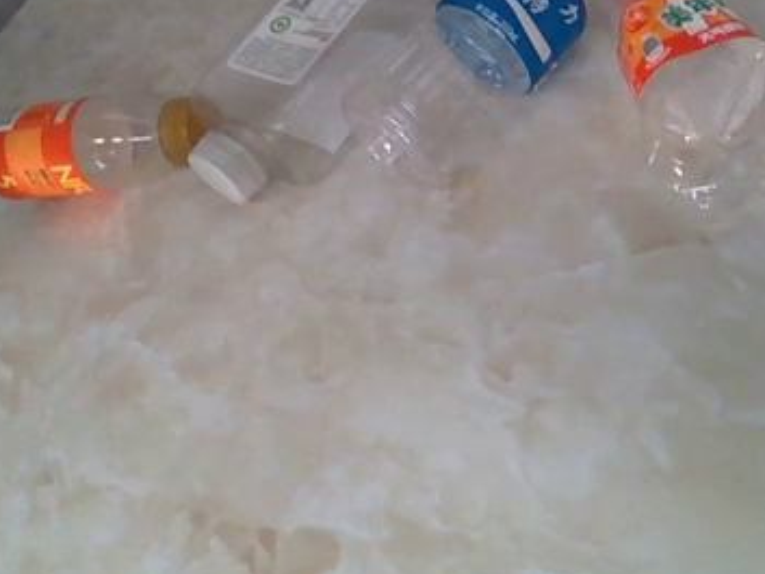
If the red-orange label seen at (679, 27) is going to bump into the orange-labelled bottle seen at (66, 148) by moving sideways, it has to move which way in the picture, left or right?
Left.
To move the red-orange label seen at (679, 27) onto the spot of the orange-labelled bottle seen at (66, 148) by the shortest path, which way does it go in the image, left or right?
Left.
